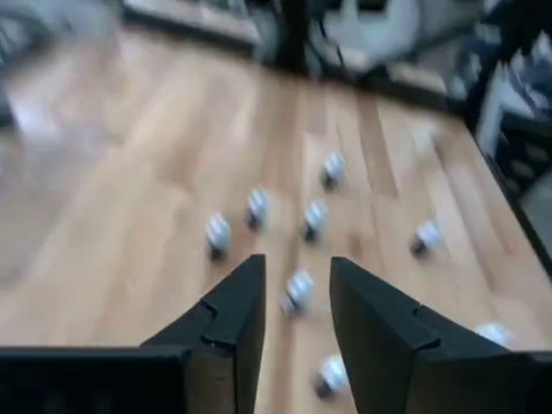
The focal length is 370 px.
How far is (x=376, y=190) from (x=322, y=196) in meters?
0.085

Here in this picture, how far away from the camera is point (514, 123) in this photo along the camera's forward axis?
2.407 feet

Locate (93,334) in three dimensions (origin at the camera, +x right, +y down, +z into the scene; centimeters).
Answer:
(-14.1, 9.8, 28.3)

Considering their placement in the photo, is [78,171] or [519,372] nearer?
[519,372]

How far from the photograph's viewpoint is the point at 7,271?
0.300 m

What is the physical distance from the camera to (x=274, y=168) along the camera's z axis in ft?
1.580

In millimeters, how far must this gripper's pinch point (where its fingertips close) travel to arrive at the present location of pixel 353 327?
26

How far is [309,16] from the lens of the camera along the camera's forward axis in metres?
0.644

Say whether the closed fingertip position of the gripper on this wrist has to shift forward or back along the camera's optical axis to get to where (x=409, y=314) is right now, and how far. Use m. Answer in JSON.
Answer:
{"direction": "back", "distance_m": 0.038}

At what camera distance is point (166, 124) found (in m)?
0.492

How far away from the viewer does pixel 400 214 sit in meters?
0.478

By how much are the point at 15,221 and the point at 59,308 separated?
106mm

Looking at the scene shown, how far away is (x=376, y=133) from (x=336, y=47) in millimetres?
189

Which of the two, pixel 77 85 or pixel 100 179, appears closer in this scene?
pixel 100 179

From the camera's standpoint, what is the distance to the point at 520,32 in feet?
2.079

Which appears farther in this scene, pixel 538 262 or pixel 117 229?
pixel 538 262

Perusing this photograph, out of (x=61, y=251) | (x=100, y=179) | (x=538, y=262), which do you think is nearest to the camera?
(x=61, y=251)

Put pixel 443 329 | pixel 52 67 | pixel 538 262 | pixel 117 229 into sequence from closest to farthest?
pixel 443 329
pixel 117 229
pixel 538 262
pixel 52 67

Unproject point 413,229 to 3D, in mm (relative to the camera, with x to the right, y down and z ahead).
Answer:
(170, 28, 463)

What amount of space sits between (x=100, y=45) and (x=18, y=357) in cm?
68.0

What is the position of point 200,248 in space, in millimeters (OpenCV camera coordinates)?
(-74, 41, 364)

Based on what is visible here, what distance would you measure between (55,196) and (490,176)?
612 millimetres

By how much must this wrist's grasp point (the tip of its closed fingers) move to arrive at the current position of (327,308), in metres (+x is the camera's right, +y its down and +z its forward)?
(0.040, 0.076, 0.242)

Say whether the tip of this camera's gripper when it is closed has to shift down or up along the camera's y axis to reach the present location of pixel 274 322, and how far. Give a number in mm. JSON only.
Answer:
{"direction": "down", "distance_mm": 82}

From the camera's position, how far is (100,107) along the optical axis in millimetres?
483

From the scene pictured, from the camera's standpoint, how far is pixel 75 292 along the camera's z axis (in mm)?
303

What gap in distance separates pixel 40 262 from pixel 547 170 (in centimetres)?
92.5
